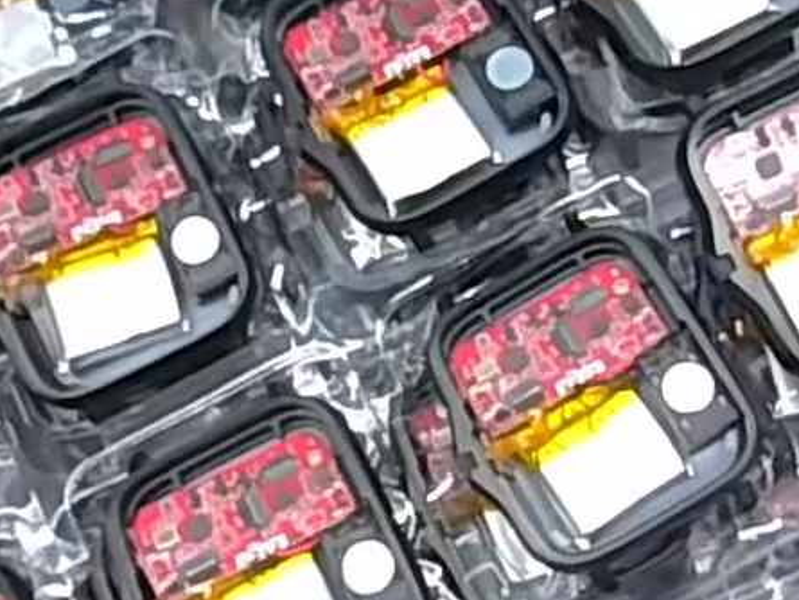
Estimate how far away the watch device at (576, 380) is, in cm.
17.5
